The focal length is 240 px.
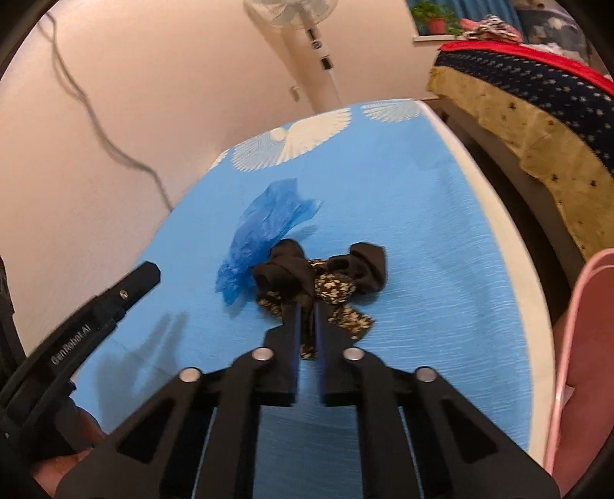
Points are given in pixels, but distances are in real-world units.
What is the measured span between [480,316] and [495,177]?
87.0cm

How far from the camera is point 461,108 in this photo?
22.14 inches

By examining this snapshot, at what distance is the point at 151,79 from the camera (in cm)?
31.1

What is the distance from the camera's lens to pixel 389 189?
0.20 m

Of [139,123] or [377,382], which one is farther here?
[139,123]

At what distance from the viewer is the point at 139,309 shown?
0.755 ft

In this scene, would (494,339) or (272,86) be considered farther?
(272,86)

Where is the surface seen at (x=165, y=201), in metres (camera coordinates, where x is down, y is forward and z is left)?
(-0.096, 0.383, 0.268)

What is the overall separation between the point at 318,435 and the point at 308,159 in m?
0.32

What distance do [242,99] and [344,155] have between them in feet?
1.85

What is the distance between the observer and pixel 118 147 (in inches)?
10.91

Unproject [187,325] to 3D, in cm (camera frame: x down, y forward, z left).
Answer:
(6.6, 18.6, 10.8)

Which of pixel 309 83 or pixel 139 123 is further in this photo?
pixel 309 83

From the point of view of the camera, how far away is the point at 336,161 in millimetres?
285

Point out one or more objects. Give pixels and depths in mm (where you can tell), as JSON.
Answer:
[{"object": "pink bin", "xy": [586, 345]}, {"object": "blue-covered table", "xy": [414, 214], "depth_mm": 170}, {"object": "crumpled blue plastic bag", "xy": [265, 226], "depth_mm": 148}]

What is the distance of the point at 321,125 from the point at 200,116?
12.15 inches

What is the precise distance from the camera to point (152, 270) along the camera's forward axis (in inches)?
5.39

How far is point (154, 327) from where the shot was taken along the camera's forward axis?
0.20 meters
